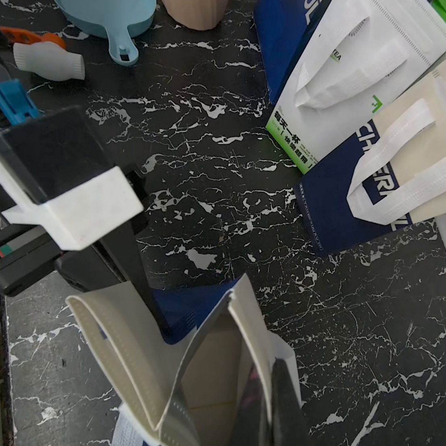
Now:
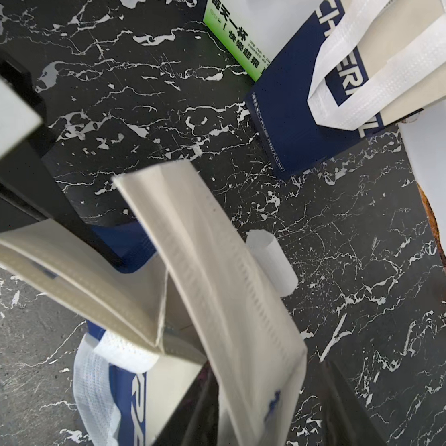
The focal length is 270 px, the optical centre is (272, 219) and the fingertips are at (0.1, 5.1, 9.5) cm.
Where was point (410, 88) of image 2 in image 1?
[433, 198]
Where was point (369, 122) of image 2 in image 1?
[400, 219]
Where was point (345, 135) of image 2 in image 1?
[378, 227]
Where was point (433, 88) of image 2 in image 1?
out of view
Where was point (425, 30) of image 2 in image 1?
[444, 158]
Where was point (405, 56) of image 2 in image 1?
[428, 174]
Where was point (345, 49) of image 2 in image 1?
[379, 164]
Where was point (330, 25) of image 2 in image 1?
[367, 143]
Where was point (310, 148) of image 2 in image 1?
[347, 235]
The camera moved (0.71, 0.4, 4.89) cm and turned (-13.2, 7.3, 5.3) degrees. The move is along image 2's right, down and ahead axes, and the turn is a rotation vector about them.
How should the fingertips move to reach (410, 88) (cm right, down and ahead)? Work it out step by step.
Match in image 1: (433, 198)
Lens distortion: small, but non-square pixels can throw off triangulation
Depth by eye: about 21.2 cm
Right of the camera: about 10.9 cm
Down from the camera: about -9.7 cm
Offset = (right, down, depth) - fingertips = (10.9, -9.7, 21.2) - (0.1, 5.1, 9.5) = (10.8, -14.8, 11.7) cm
Between the fingers? no
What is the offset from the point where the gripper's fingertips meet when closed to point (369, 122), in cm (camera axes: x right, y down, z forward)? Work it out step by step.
Match in image 1: (400, 219)
Lens distortion: small, but non-square pixels can throw off triangulation
Depth by eye: about 24.8 cm
Right of the camera: about 8.9 cm
Down from the camera: about -8.4 cm
Offset = (right, down, depth) - fingertips = (8.9, -8.4, 24.8) - (0.1, 5.1, 9.5) = (8.8, -13.5, 15.3) cm
Between the fingers? no
